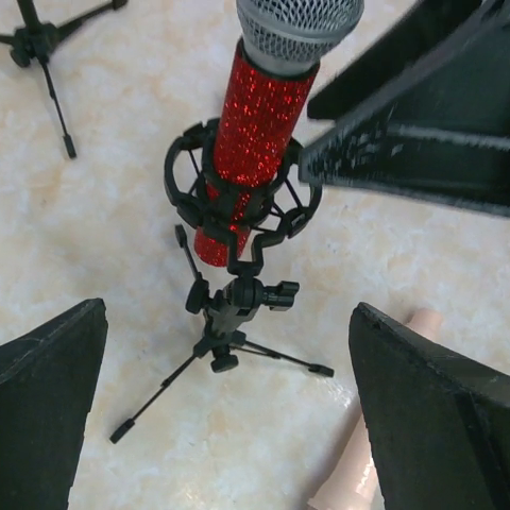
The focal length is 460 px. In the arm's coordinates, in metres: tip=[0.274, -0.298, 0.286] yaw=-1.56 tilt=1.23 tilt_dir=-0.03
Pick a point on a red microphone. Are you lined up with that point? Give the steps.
Red microphone: at (295, 29)
Where the gripper would land if lowered straight down: (185, 386)
Gap right in the picture ≈ 0.025 m
Gap up in the picture ≈ 0.105 m
Picture right, in the arm's axes = (cos(yaw), sin(yaw)) = (cos(-1.56), sin(-1.56)) = (0.011, -1.000)
Picture up, in the arm's axes = (-sin(yaw), cos(yaw)) = (1.000, 0.011)
Move = gap right × picture right + gap up × picture up = 0.025 × (0.011, -1.000) + 0.105 × (1.000, 0.011) = (0.105, -0.024) m
New position = tip + move = (0.274, -0.298) + (0.105, -0.024) = (0.379, -0.322) m
Length of the move = √(0.105² + (-0.024)²) = 0.108 m
Lined up (within 0.02 m)? 0.108 ≥ 0.02, so no
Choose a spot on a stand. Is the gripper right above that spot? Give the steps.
Stand: at (35, 39)
Where the gripper would land if lowered straight down: (185, 386)
Gap right in the picture ≈ -0.160 m
Gap up in the picture ≈ 0.319 m
Picture right, in the arm's axes = (cos(yaw), sin(yaw)) = (cos(-1.56), sin(-1.56)) = (0.011, -1.000)
Picture up, in the arm's axes = (-sin(yaw), cos(yaw)) = (1.000, 0.011)
Move = gap right × picture right + gap up × picture up = -0.160 × (0.011, -1.000) + 0.319 × (1.000, 0.011) = (0.317, 0.164) m
New position = tip + move = (0.274, -0.298) + (0.317, 0.164) = (0.591, -0.134) m
Length of the move = √(0.317² + 0.164²) = 0.357 m
Lined up (within 0.02 m)? 0.357 ≥ 0.02, so no
